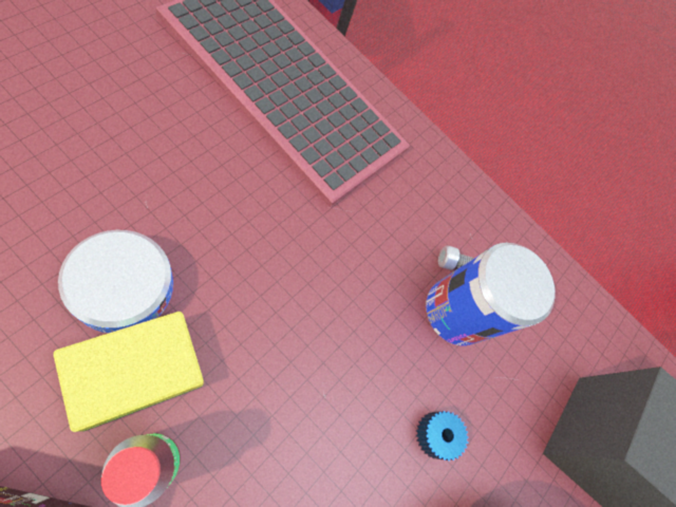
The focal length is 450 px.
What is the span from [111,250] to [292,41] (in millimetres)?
325

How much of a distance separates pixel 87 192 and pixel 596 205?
1.58 m

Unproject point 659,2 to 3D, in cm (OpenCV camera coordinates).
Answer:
(152.0, -118.5, 210.7)

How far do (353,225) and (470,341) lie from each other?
0.554 feet

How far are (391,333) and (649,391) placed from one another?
9.01 inches

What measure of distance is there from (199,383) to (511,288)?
0.880ft

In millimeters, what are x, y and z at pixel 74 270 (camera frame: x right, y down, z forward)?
(-213, 14, 360)

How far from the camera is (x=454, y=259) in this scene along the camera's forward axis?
47.2 cm

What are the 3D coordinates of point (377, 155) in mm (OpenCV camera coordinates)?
(45, -110, 502)

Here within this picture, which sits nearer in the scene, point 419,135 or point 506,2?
point 419,135

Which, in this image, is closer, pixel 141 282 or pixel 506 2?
pixel 141 282

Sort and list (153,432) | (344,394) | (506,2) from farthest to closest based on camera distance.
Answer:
1. (506,2)
2. (344,394)
3. (153,432)

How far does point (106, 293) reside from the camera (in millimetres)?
360

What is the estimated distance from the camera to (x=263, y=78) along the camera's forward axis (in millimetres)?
502

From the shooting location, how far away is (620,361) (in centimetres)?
50.9

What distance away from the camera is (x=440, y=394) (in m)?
0.44

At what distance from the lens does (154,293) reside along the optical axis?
37.0 centimetres

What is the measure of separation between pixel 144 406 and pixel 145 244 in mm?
132

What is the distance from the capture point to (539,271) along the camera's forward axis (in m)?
0.39

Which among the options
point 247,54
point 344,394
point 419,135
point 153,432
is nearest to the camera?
point 153,432

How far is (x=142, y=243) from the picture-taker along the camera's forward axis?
15.04 inches

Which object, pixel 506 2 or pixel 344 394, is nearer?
pixel 344 394

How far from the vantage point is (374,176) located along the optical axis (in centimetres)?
51.2
